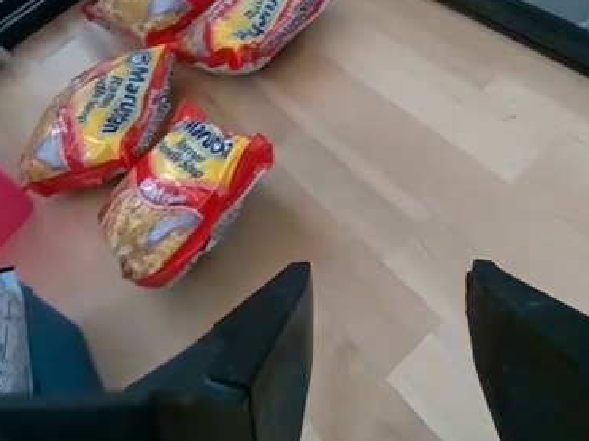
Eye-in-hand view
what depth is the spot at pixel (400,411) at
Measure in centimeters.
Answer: 27.6
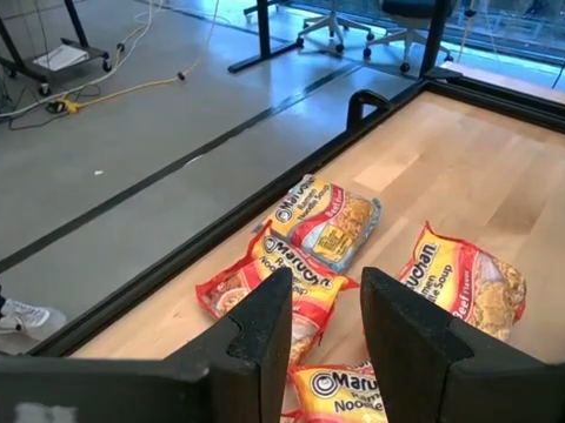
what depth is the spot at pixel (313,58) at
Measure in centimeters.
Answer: 308.2
